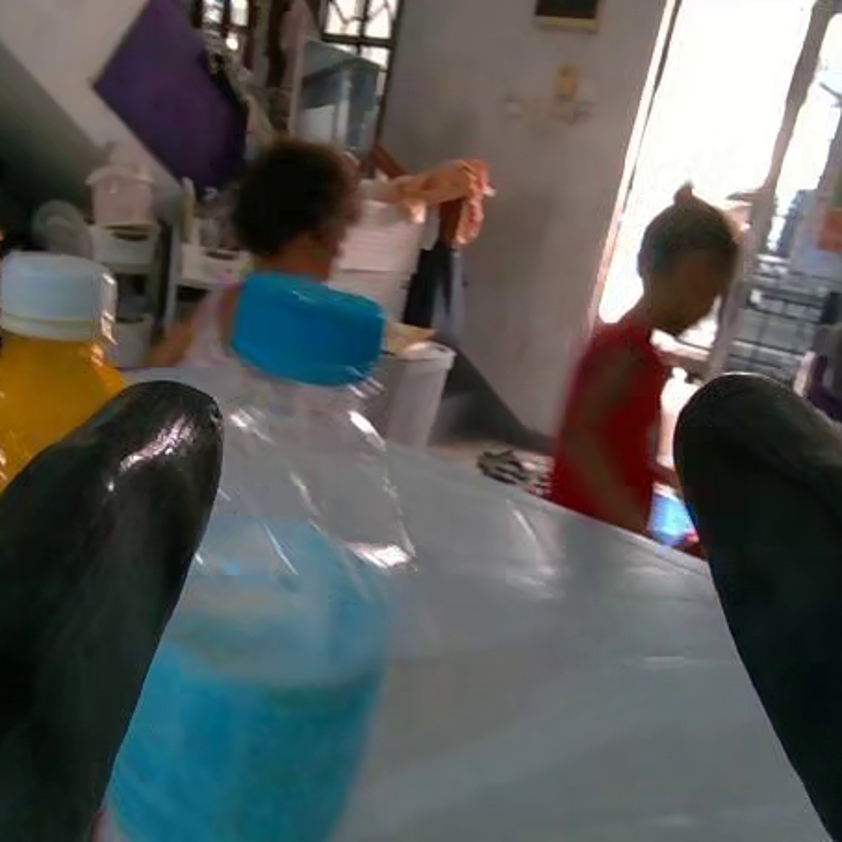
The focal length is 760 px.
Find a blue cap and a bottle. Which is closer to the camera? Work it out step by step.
Blue cap: pixel (306, 314), depth ≈ 14.1 cm
Bottle: pixel (51, 377), depth ≈ 19.0 cm
Comparison: 14.1 < 19.0
Answer: blue cap
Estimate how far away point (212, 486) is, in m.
0.102
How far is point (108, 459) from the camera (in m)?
0.075
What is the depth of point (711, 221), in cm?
122.3
